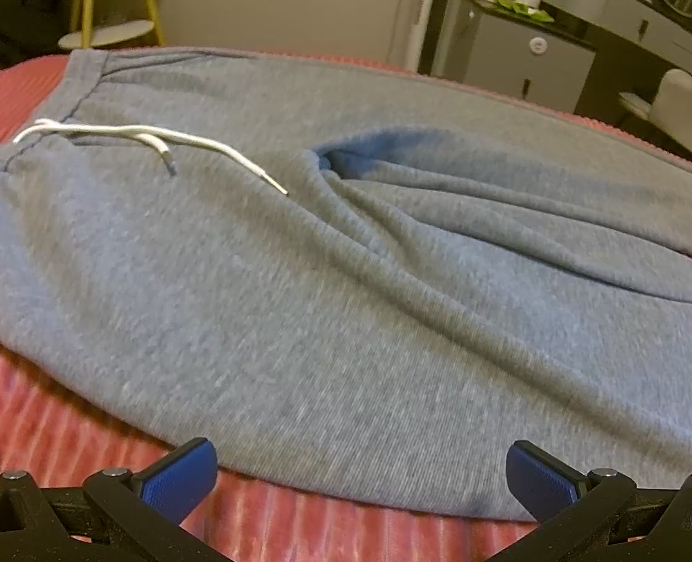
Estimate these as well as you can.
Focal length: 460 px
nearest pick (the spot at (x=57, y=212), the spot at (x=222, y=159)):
the spot at (x=57, y=212)
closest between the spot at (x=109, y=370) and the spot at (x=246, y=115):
the spot at (x=109, y=370)
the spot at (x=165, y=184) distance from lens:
12.1 inches
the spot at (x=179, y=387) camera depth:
8.1 inches
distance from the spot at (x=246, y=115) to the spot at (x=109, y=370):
11.5 inches
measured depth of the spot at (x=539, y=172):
16.2 inches
